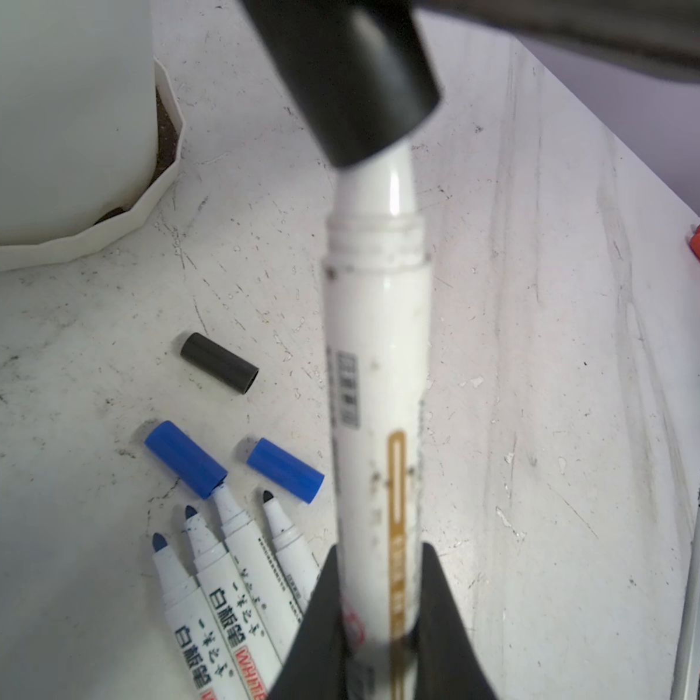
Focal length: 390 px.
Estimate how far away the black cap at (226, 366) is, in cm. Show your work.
Real size ≈ 3.5 cm
Edge pixels: (185, 341), (252, 382)
Size in pixels = √((252 − 185)² + (382 − 341)²) = 79 px
Distance from the camera = focal length × real size ÷ size in pixels = 390 × 3.5 ÷ 79 = 17.3 cm
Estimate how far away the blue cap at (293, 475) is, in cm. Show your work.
Real size ≈ 3.4 cm
Edge pixels: (253, 449), (318, 491)
Size in pixels = √((318 − 253)² + (491 − 449)²) = 77 px
Distance from the camera = focal length × real size ÷ size in pixels = 390 × 3.4 ÷ 77 = 17.2 cm
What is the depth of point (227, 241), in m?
0.222
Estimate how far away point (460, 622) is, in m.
0.060
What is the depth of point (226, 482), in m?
0.177
